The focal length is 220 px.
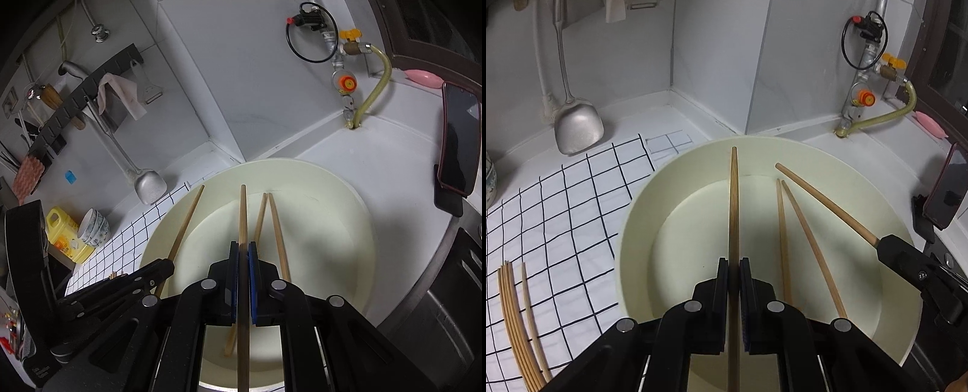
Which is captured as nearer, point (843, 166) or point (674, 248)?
point (674, 248)

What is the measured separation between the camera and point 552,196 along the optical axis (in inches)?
9.84

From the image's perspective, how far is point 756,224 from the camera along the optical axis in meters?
0.235

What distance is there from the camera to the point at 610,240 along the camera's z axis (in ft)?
0.738

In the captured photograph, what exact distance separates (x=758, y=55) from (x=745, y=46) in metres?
0.028

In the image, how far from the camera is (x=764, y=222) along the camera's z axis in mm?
238

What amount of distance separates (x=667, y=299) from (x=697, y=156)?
148 millimetres

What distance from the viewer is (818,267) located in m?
0.206

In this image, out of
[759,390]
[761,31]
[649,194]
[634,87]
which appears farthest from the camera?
[634,87]

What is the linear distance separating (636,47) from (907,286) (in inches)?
22.70

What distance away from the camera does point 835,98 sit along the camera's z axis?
0.401m

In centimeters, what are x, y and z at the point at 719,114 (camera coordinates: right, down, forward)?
(-1.4, -14.1, 35.6)

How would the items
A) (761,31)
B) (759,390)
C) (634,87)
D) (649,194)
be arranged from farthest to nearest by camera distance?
1. (634,87)
2. (761,31)
3. (649,194)
4. (759,390)

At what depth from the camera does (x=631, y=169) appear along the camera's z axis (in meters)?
0.302

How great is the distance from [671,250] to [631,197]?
0.366 ft

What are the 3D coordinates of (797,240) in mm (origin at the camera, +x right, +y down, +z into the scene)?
(77, 48, 226)

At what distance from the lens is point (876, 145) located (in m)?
0.411

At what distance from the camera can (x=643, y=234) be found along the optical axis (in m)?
0.183

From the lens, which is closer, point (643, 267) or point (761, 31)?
point (643, 267)

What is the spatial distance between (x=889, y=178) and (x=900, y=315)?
0.344 m

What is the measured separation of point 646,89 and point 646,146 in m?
0.195

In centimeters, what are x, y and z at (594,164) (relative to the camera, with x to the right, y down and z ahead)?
(-20.6, -5.1, 29.0)

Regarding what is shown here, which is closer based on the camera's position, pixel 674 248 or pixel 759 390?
pixel 759 390
